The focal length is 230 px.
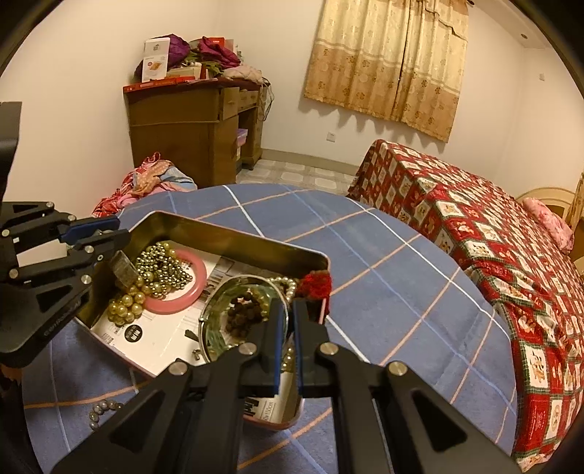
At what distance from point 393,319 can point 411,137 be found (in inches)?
91.54

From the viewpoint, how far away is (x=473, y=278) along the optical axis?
0.338 m

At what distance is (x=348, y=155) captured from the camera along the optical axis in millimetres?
2093

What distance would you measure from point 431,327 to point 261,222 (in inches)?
10.04

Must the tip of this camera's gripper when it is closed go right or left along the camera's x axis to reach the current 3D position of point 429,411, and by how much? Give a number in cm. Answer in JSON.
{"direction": "right", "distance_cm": 4.3}

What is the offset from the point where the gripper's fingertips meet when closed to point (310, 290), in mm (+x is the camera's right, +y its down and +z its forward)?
(17, -6, 33)

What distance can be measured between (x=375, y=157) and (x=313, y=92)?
1.030 meters

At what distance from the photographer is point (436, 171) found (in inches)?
31.60

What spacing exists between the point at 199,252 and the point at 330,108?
2108mm

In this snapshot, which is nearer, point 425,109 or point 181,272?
point 181,272

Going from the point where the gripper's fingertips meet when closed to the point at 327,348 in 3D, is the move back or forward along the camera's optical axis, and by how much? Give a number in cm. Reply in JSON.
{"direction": "back", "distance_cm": 5.3}

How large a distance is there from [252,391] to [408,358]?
0.597 feet

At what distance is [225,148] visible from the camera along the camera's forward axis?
115.6 cm

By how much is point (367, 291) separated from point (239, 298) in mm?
144

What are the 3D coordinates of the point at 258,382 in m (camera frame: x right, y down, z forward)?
(-0.009, 0.045, 0.066)

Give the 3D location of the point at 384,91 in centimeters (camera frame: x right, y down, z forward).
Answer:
(90.7, -143.3, 151.9)

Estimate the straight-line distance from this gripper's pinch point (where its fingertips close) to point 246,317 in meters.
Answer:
0.055

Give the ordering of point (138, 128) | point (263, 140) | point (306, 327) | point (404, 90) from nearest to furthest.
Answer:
point (306, 327)
point (138, 128)
point (404, 90)
point (263, 140)

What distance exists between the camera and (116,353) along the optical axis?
0.344ft

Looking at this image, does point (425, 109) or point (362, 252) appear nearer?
point (362, 252)

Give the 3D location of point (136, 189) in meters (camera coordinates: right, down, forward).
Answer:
(-0.715, -0.284, 0.881)

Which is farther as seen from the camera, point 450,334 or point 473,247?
point 473,247

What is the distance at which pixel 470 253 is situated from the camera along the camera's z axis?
0.364m

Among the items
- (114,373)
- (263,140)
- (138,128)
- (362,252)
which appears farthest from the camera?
(263,140)

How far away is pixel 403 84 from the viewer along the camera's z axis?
1.419 metres

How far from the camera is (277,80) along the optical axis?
1.656 metres

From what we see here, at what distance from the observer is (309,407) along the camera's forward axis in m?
0.140
